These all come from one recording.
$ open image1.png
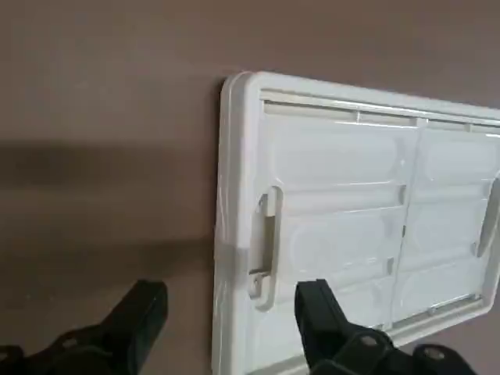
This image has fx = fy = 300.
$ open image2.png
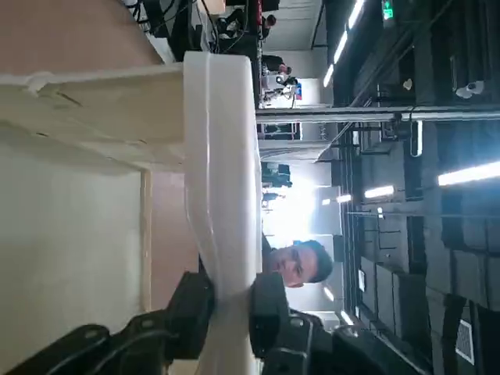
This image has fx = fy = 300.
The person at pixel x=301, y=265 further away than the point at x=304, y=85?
no

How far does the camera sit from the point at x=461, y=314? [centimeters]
374.7 cm

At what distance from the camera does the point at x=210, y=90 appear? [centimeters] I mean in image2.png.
11.8 cm

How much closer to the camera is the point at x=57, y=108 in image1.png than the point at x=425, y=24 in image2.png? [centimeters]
352.7 cm

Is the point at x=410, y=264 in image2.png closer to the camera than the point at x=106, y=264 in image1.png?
no

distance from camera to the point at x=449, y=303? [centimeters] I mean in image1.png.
41.2 cm

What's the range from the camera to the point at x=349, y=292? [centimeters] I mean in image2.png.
643.6 cm

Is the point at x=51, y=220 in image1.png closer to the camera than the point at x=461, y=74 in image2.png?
yes

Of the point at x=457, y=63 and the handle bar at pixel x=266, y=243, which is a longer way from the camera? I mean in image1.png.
the point at x=457, y=63

